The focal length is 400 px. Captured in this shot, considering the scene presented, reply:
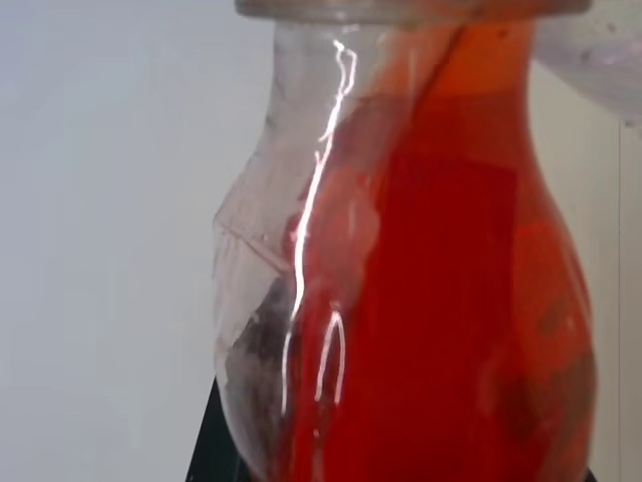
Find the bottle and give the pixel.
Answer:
(302,260)

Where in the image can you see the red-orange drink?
[452,300]

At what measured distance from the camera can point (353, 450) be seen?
0.218ft
